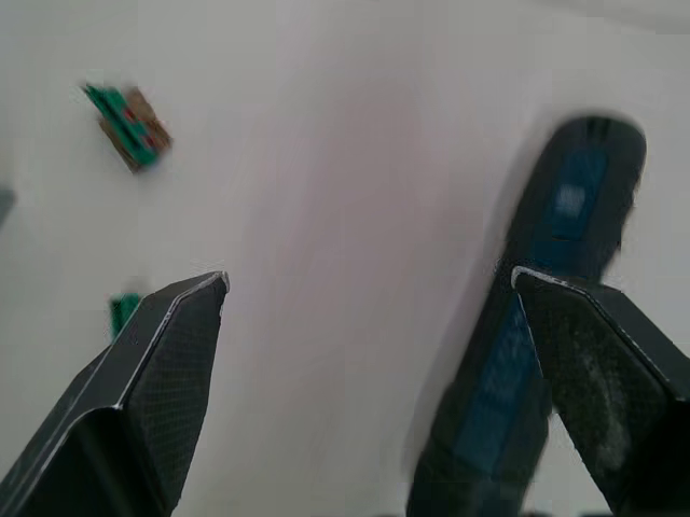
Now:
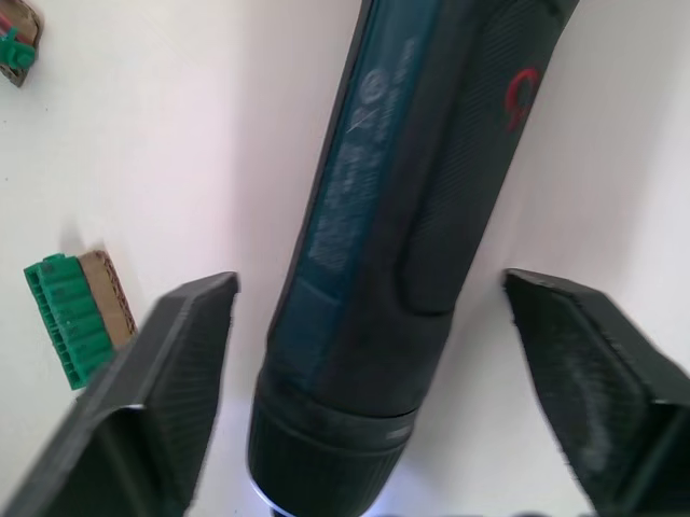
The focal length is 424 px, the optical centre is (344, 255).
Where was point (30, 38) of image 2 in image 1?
[143, 131]
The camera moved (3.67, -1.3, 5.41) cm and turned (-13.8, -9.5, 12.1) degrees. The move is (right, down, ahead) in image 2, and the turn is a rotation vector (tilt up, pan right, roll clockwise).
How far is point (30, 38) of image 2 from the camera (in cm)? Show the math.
Match in image 1: (143, 131)
Lens distortion: small
With the camera's turn undone = (143, 131) rotated by (13.8, 9.5, -12.1) degrees = (177, 64)
Parallax in x = 177 − 30 = 147 px
Pixels from centre = 177 − 344 = -167 px
Depth = (focal length × move right − pixels from centre × move ahead) / parallax = (424 × 3.67 − (-167) × 5.41) / 147 = (1556.08 − (-903.47)) / 147 = 2459.55 / 147 = 16.7 cm
